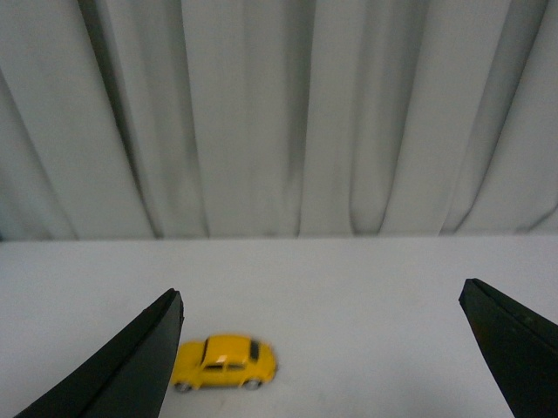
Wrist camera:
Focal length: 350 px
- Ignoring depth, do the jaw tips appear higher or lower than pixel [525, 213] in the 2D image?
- lower
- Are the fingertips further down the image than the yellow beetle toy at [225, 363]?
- no
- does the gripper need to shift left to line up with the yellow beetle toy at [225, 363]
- yes
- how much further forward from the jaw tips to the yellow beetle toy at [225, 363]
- around 0.141 m
